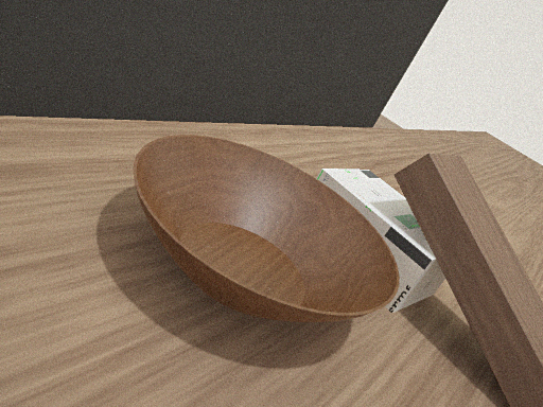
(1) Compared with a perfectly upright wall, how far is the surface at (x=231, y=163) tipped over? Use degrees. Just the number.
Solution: 38
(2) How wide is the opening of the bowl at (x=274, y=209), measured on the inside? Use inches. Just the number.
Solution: 6
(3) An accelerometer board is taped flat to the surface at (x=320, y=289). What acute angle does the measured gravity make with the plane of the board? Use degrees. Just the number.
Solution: 47
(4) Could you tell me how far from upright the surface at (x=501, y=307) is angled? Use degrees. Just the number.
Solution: 0
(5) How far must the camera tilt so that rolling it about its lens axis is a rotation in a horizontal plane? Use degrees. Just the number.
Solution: 65
